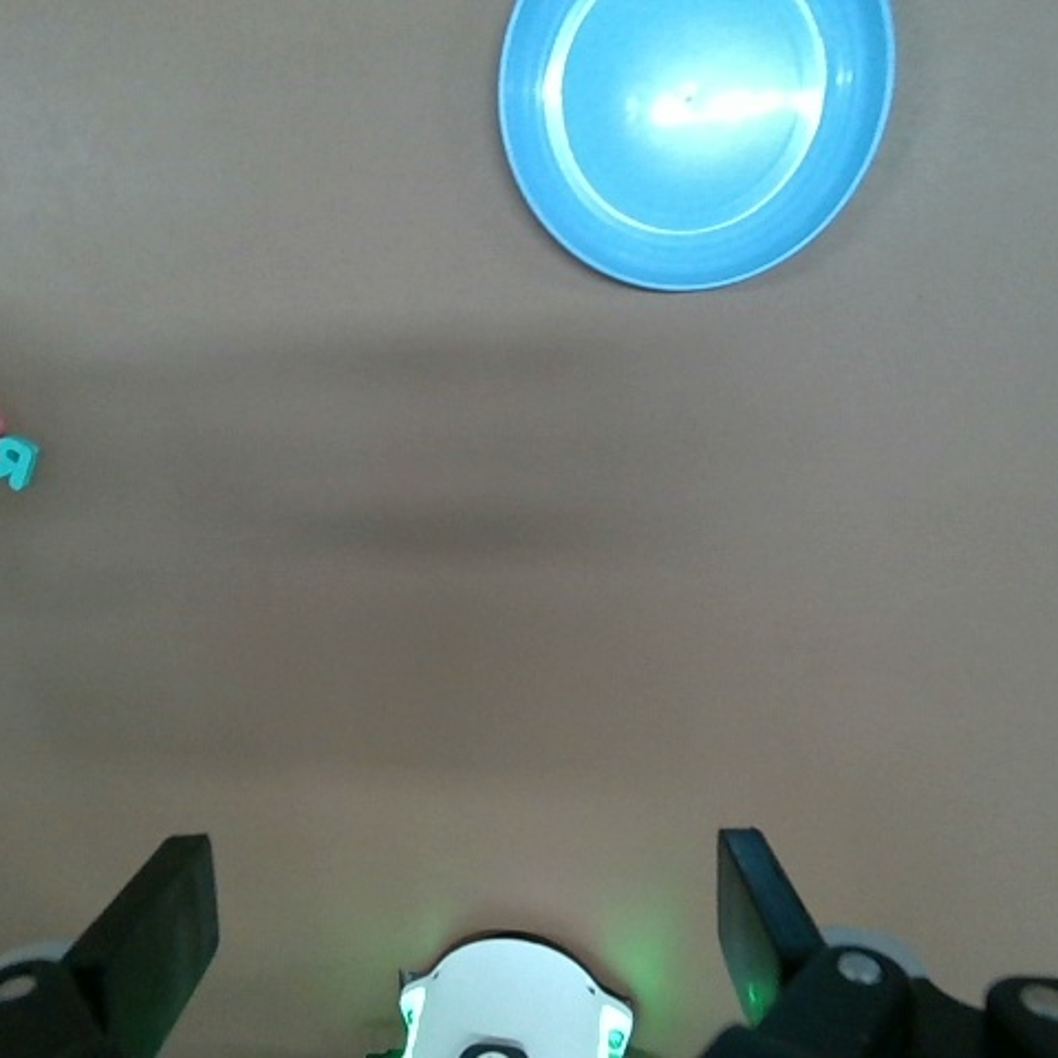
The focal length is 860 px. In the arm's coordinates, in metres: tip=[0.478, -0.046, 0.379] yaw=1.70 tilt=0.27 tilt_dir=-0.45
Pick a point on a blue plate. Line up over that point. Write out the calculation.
Blue plate: at (688, 137)
Going straight down, the gripper lands at: (594, 419)
Gap right in the picture ≈ 0.048 m
Gap up in the picture ≈ 0.155 m
Picture right, in the arm's axes = (cos(yaw), sin(yaw)) = (cos(1.70), sin(1.70)) = (-0.129, 0.992)
Picture up, in the arm's axes = (-sin(yaw), cos(yaw)) = (-0.992, -0.129)
Move = gap right × picture right + gap up × picture up = 0.048 × (-0.129, 0.992) + 0.155 × (-0.992, -0.129) = (-0.160, 0.028) m
Target = tip + move = (0.478, -0.046) + (-0.160, 0.028) = (0.318, -0.018) m
Distance to move = √((-0.160)² + 0.028²) = 0.162 m
Lined up to begin with (within 0.02 m)? 0.162 ≥ 0.02, so no
